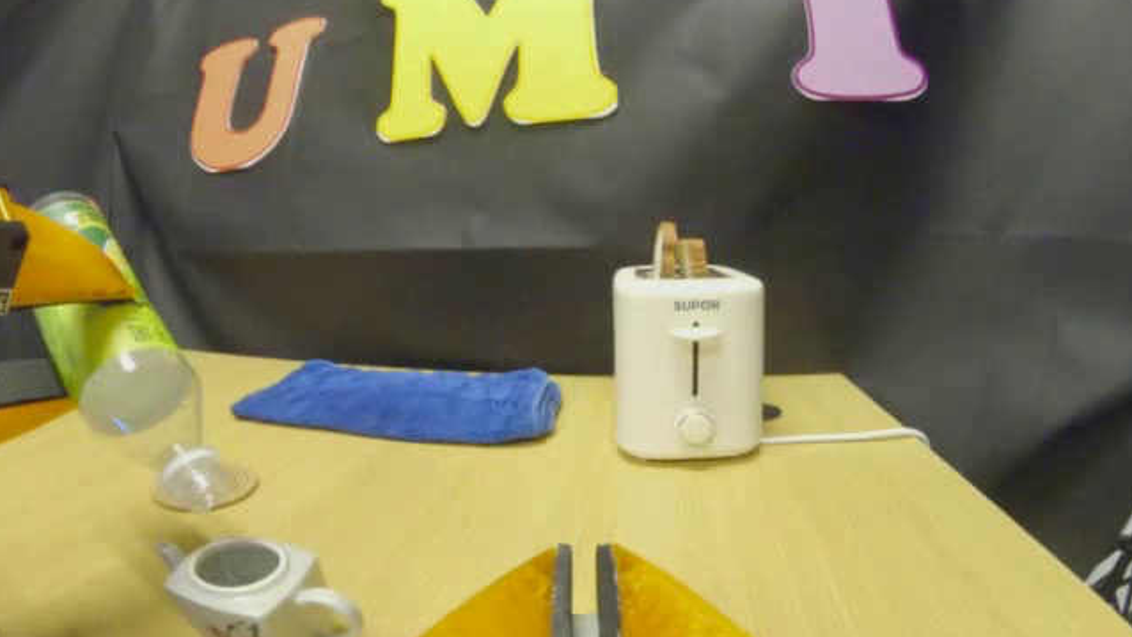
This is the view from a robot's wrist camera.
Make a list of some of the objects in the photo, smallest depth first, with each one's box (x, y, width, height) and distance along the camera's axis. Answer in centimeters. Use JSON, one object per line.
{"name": "white toaster", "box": [612, 264, 153, 196], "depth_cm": 43.5}
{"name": "blue towel", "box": [232, 360, 329, 84], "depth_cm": 55.7}
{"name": "orange letter", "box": [190, 16, 136, 158], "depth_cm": 81.5}

